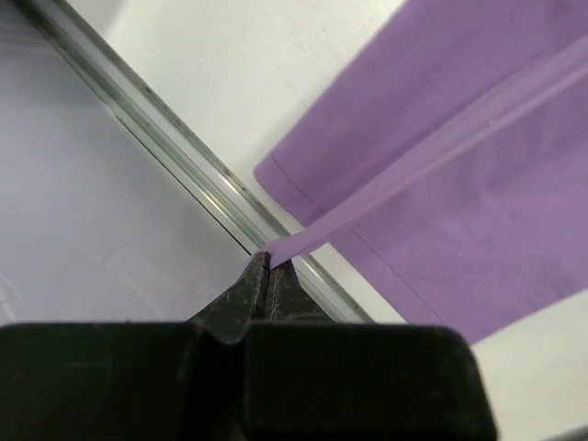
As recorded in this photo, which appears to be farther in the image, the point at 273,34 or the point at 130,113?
the point at 130,113

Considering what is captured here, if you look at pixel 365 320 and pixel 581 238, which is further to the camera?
pixel 365 320

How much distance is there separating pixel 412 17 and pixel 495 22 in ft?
0.143

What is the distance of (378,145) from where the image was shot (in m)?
0.233

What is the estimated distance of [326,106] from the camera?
22.9cm

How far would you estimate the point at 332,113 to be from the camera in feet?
0.755

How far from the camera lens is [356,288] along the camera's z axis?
0.897ft

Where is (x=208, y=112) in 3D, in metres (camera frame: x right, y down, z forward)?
(-0.054, -0.077, 0.248)

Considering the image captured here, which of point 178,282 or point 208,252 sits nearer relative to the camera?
point 178,282

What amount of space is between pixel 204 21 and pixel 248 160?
0.091m

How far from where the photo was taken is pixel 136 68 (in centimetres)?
24.8

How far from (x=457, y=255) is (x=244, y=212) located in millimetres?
163

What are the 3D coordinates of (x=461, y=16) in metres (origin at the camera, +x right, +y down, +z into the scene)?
(0.095, -0.113, 0.193)

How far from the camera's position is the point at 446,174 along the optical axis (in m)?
0.232

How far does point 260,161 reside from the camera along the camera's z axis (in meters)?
0.253

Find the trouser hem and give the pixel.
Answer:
[303,241]

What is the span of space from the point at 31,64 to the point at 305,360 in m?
0.330

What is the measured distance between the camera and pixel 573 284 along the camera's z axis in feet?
0.778
